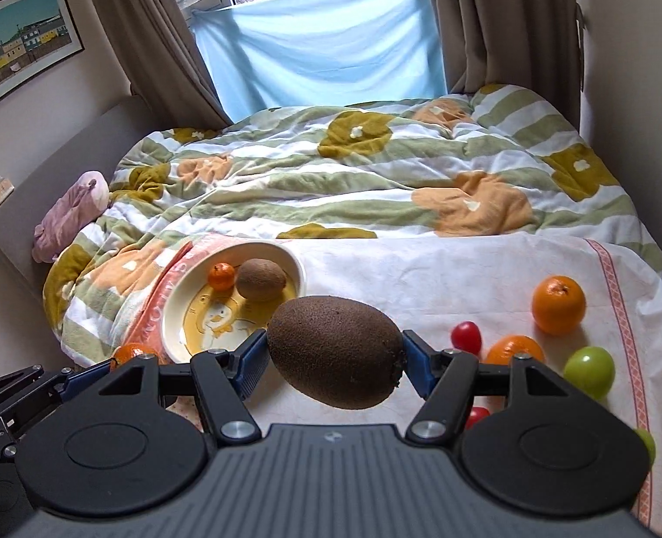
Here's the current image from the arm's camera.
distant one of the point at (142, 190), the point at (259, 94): the point at (259, 94)
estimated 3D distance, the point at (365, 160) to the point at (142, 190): 84 cm
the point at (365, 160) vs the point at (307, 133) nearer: the point at (365, 160)
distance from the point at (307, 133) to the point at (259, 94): 66 cm
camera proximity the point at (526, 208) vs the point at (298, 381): the point at (298, 381)
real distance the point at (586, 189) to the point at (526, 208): 20 cm
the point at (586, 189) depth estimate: 60 cm
